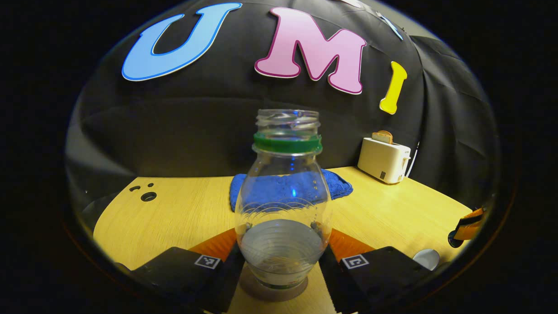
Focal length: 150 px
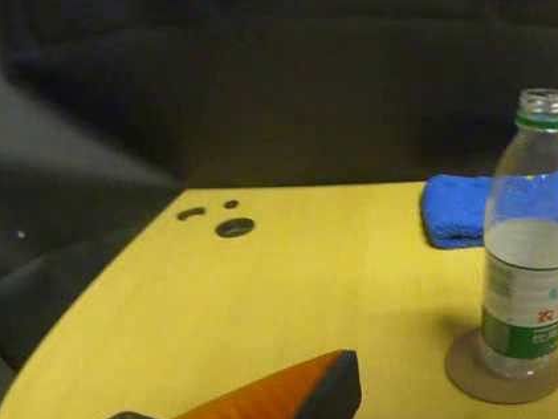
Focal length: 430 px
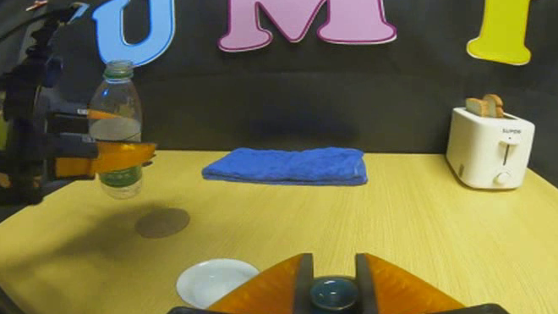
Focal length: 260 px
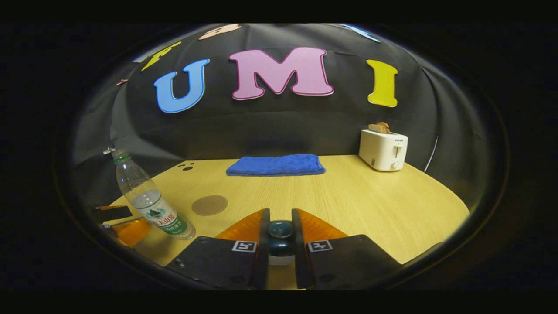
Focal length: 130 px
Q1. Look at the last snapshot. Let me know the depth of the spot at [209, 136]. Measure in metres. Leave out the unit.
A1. 0.508

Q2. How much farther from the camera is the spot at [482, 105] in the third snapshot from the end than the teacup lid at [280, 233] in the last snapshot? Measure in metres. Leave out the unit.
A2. 0.390

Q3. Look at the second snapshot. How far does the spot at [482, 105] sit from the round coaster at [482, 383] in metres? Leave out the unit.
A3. 0.398

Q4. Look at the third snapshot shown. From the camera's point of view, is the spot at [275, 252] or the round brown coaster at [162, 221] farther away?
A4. round brown coaster at [162, 221]

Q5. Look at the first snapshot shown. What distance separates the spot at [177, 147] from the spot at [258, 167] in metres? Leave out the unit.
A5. 0.386

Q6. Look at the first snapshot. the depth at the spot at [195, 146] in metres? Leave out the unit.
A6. 0.364

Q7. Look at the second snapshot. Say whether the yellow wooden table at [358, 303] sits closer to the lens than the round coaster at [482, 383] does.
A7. No.

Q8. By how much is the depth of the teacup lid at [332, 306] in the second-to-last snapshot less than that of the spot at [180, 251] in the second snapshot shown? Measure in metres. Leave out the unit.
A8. 0.471

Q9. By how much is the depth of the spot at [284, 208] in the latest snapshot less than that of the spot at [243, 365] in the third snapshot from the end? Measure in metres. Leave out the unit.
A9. 0.094

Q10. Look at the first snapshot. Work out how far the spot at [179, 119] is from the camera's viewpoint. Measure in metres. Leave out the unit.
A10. 0.307

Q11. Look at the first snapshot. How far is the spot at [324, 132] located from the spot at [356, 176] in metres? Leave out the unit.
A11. 0.246

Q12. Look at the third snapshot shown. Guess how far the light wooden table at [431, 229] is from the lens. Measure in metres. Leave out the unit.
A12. 0.286

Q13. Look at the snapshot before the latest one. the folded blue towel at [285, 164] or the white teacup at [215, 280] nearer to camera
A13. white teacup

